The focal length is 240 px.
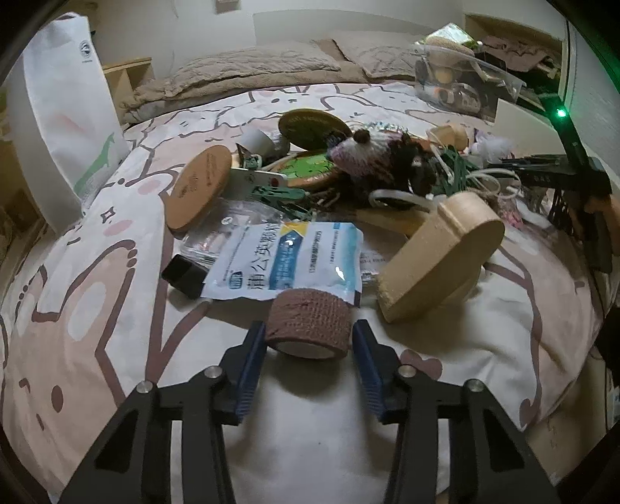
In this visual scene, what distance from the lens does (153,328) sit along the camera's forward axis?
0.456 feet

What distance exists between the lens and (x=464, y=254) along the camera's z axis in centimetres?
9.9

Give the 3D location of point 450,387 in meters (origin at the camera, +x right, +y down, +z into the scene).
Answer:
(0.052, 0.045, 0.067)

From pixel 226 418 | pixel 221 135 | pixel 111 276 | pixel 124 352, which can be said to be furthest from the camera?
pixel 221 135

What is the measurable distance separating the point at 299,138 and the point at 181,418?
31.0 centimetres

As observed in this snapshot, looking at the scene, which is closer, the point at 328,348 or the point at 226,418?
the point at 226,418

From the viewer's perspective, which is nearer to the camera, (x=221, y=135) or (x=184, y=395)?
(x=184, y=395)

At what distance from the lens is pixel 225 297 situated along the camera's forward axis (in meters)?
0.145

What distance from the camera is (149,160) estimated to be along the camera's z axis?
0.343 m

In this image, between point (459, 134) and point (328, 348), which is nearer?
point (328, 348)

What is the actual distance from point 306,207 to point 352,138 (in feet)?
0.211

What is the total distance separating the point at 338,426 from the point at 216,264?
0.427ft

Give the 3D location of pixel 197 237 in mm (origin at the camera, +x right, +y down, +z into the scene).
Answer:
(-97, -25, 192)

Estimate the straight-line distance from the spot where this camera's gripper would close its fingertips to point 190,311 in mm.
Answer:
84

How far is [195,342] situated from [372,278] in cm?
12.1

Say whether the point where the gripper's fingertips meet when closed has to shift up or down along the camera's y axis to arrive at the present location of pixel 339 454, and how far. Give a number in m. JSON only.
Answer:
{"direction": "down", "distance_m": 0.062}

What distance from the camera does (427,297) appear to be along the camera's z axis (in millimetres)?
124

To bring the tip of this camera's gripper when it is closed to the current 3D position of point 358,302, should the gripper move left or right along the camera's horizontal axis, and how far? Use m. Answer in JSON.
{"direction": "right", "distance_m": 0.029}

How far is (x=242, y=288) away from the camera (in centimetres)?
14.5

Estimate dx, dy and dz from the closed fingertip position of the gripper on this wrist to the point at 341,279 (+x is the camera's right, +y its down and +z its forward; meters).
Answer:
(0.019, -0.027, 0.001)

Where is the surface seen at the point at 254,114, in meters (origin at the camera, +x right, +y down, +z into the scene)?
(-0.125, -0.360, 0.472)

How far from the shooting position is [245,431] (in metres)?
0.101

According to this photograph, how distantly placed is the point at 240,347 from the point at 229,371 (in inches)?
0.59

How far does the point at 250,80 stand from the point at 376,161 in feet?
2.685

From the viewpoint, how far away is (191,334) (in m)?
0.138

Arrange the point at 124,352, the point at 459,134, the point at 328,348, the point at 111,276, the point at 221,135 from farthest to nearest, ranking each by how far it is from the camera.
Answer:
the point at 221,135 → the point at 459,134 → the point at 111,276 → the point at 124,352 → the point at 328,348

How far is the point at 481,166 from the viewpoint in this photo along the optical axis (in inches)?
8.43
